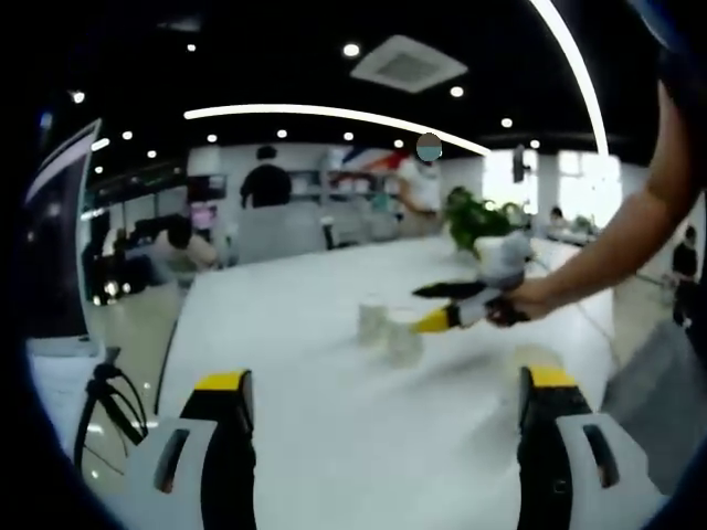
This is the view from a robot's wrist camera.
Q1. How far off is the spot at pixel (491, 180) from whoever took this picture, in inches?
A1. 208.3

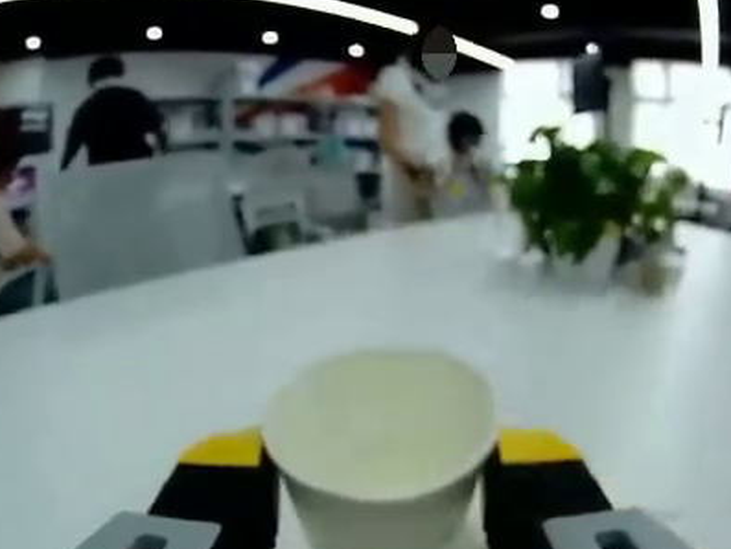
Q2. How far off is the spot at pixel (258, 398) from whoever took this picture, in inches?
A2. 15.1

